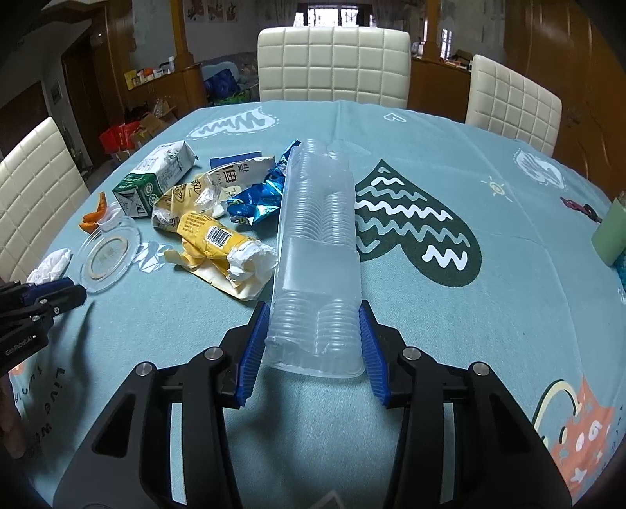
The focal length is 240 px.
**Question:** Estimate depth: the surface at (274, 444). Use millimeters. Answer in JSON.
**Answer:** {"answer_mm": 91}

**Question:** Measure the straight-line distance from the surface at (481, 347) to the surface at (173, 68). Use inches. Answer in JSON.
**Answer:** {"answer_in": 99.7}

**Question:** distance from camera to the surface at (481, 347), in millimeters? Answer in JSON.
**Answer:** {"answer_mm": 118}

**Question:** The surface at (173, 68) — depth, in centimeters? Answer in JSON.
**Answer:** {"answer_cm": 141.7}

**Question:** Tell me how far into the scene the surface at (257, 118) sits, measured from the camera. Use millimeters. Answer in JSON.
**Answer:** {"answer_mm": 376}

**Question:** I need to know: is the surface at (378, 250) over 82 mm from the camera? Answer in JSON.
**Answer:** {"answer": true}

